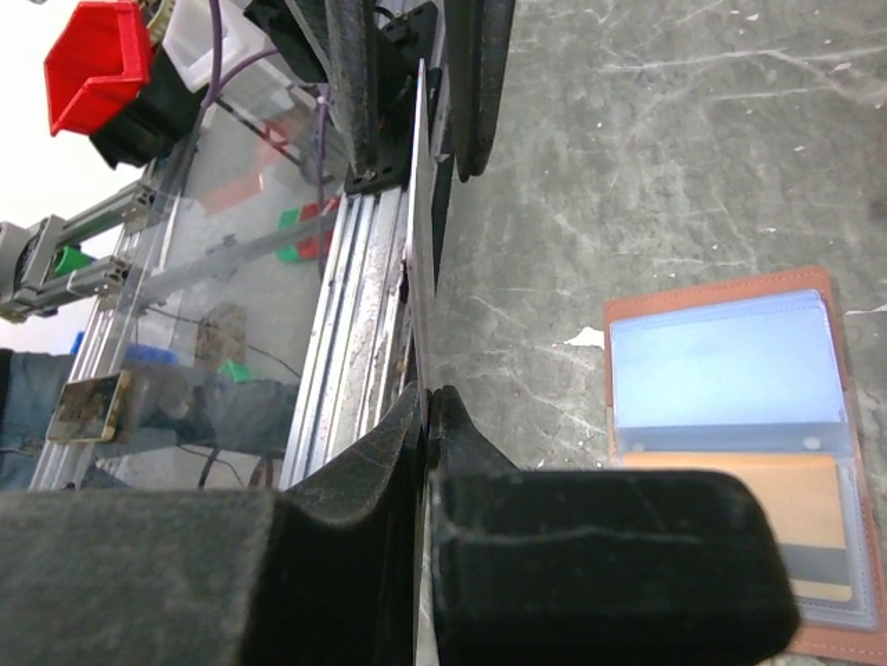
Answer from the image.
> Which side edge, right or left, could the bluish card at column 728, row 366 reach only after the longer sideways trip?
left
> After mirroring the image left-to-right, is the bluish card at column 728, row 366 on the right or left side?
left
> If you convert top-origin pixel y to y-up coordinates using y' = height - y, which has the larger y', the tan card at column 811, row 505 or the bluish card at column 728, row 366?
the bluish card
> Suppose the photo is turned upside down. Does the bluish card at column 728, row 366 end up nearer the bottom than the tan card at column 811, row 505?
yes
